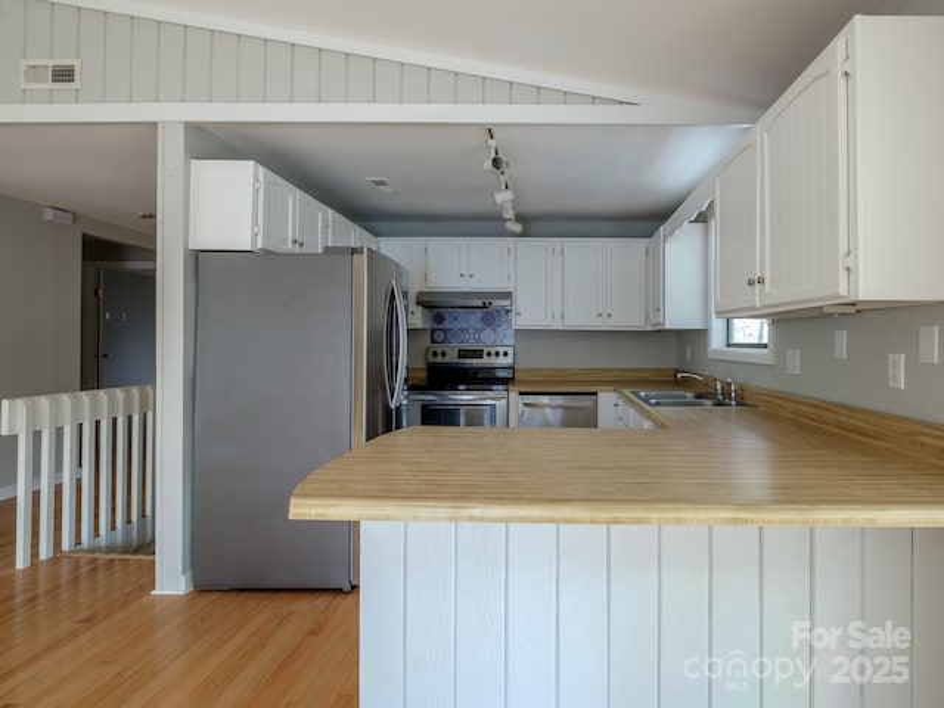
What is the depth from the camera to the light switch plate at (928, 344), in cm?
167.0
